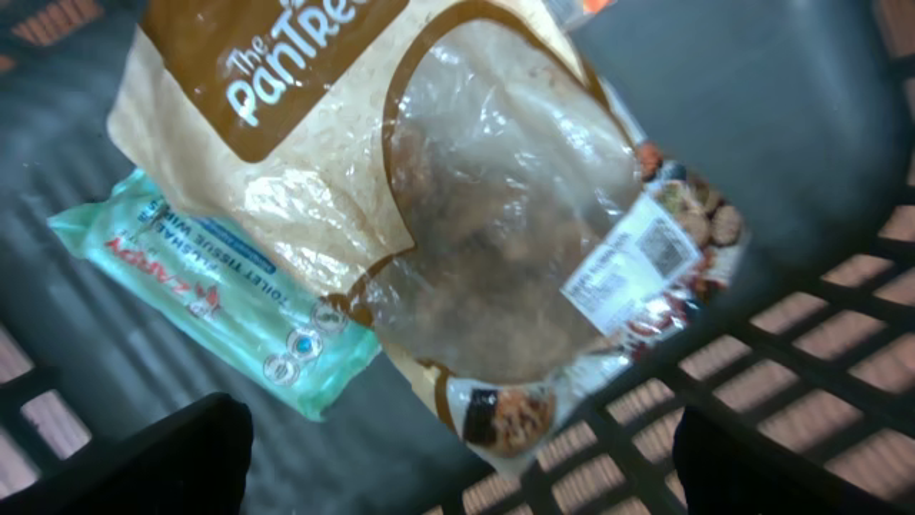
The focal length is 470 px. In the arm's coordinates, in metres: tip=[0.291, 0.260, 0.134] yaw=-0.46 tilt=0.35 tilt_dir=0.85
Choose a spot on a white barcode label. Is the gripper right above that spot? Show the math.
White barcode label: pixel (646, 252)
Where the gripper would land: (438, 332)
Error right in the image: about 0.077 m
Error up in the image: about 0.027 m
Image right, in the arm's axes = (cos(yaw), sin(yaw)) = (cos(-0.46), sin(-0.46)) = (0.896, -0.444)
Image up, in the arm's axes = (-sin(yaw), cos(yaw)) = (0.444, 0.896)
Move = error right * image right + error up * image up = 0.077 * (0.896, -0.444) + 0.027 * (0.444, 0.896) = (0.081, -0.010) m
New position = tip + move = (0.291, 0.260) + (0.081, -0.010) = (0.372, 0.250) m
Length of the move = sqrt(0.081^2 + (-0.010)^2) = 0.082 m
Lined up (within 0.02 m)? 0.082 >= 0.02, so no
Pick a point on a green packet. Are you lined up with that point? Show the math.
Green packet: pixel (186, 259)
Where the gripper would land: (438, 332)
Error right in the image: about -0.094 m
Error up in the image: about 0.023 m
Image right, in the arm's axes = (cos(yaw), sin(yaw)) = (cos(-0.46), sin(-0.46)) = (0.896, -0.444)
Image up, in the arm's axes = (-sin(yaw), cos(yaw)) = (0.444, 0.896)
Move = error right * image right + error up * image up = -0.094 * (0.896, -0.444) + 0.023 * (0.444, 0.896) = (-0.074, 0.062) m
New position = tip + move = (0.291, 0.260) + (-0.074, 0.062) = (0.217, 0.322) m
Length of the move = sqrt((-0.074)^2 + 0.062^2) = 0.097 m
Lined up (within 0.02 m)? 0.097 >= 0.02, so no
